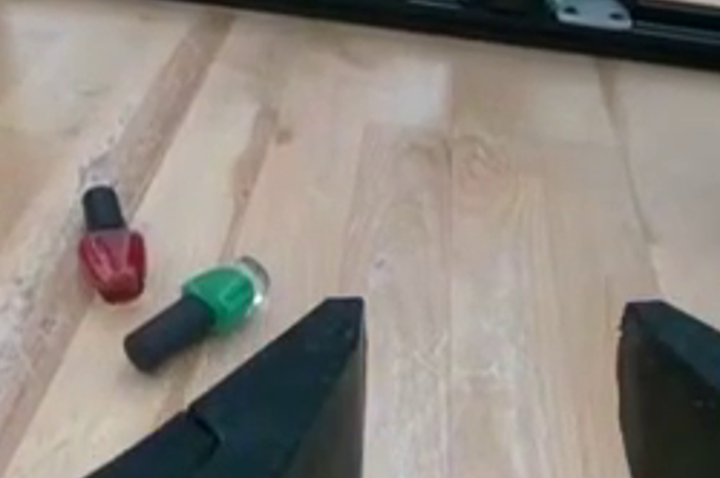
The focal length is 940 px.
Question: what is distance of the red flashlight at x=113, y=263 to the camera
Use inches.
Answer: 14.3

